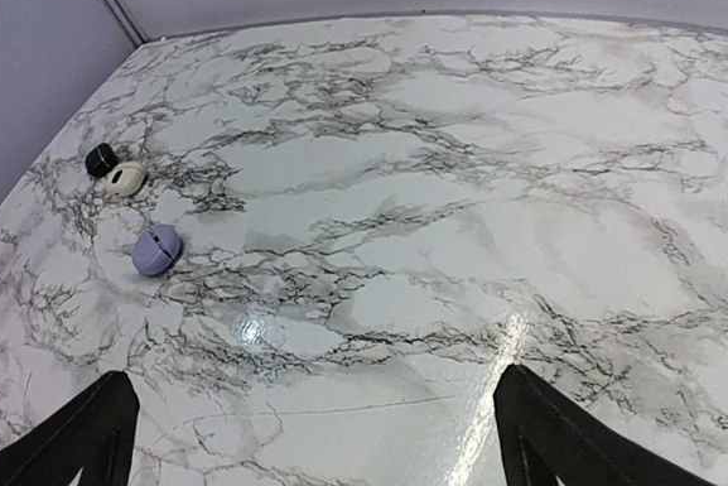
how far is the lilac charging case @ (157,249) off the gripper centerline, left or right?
Around 0.140 m to the left.
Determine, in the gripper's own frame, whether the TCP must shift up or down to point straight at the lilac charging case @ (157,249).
It's down.
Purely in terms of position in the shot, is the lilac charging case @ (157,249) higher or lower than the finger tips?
In the shot, the lilac charging case @ (157,249) appears higher than the finger tips.
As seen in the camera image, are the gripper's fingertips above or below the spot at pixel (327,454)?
The gripper's fingertips appear above the spot at pixel (327,454) in the camera image.
